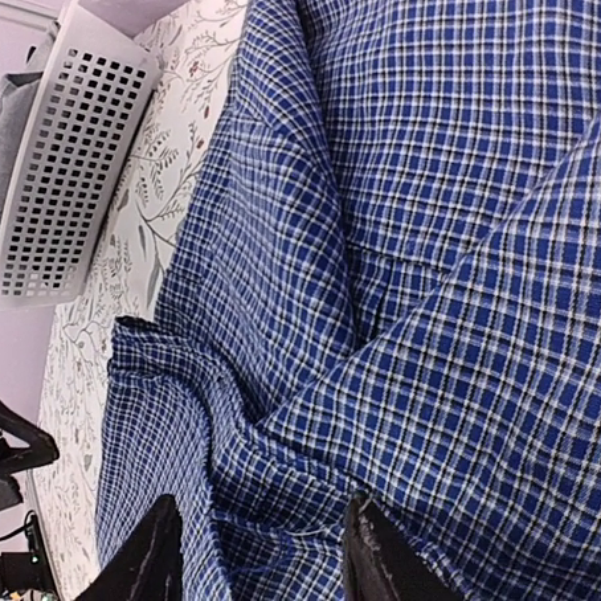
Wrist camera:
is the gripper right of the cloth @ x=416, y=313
No.
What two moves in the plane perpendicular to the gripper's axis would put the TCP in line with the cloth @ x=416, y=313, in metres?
Right 0.040 metres, up 0.032 metres.
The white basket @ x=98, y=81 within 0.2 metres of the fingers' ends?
No.
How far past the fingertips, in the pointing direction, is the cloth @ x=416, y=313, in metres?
0.035 metres.
